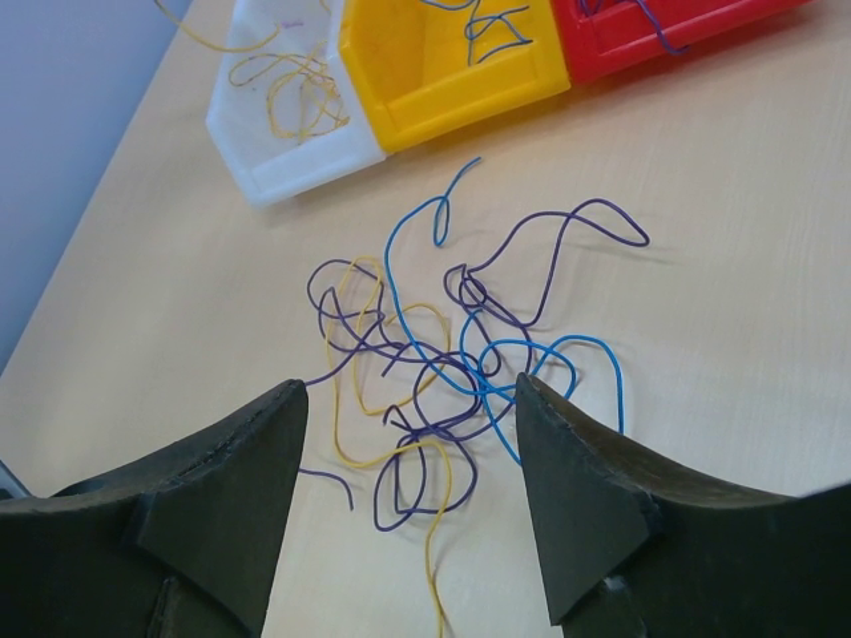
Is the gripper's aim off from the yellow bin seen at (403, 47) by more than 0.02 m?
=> Yes.
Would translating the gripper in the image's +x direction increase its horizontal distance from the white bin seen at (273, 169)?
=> Yes.
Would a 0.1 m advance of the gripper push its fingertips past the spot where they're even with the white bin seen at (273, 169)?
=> No.
